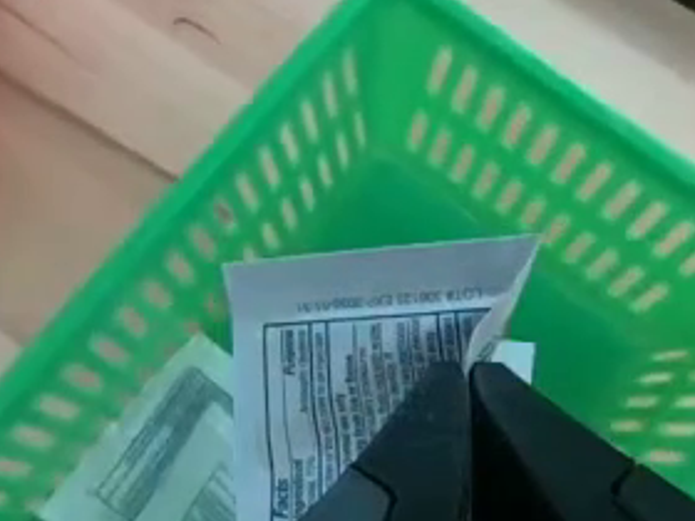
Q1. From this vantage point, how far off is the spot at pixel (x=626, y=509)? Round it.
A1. 0.07 meters

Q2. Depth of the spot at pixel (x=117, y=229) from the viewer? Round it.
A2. 0.21 meters

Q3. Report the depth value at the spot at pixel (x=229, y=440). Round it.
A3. 0.18 meters

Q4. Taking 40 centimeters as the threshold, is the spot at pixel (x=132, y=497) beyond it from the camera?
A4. no

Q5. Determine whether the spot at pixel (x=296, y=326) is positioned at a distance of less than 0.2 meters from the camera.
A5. yes

